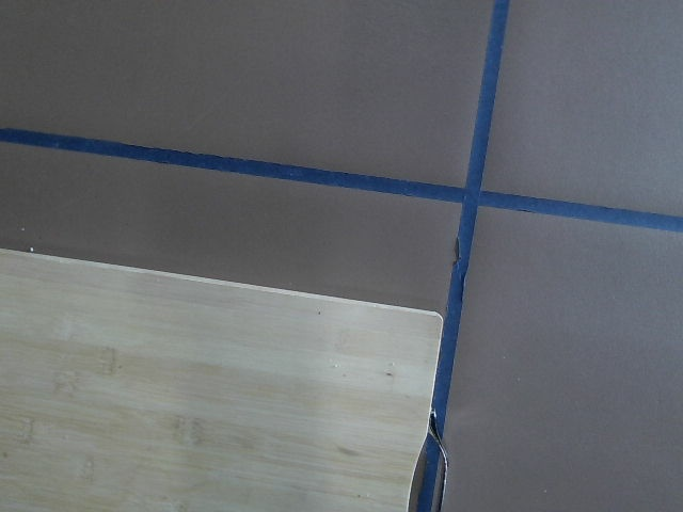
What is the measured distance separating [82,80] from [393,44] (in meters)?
0.21

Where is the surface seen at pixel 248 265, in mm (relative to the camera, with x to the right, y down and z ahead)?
(-64, 7, 336)

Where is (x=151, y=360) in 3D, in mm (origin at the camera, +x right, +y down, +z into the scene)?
(-127, 70, 327)

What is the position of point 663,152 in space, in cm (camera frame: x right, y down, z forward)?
(21.1, -6.7, 32.4)

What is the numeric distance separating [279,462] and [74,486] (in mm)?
140

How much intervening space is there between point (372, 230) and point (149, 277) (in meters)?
0.15

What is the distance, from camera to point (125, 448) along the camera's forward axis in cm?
32.9

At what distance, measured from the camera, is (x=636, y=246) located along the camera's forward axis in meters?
0.33

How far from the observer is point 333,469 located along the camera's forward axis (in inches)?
12.81

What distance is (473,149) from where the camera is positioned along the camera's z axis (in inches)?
12.91

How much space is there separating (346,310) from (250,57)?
182mm

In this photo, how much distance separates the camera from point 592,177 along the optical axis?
32.6 centimetres

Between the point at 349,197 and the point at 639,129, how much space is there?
0.643 feet

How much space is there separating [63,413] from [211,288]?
13.1 centimetres

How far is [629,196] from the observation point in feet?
1.07

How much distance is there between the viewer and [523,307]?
0.33 metres

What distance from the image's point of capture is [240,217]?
334 mm

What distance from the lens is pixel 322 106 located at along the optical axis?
1.085 feet
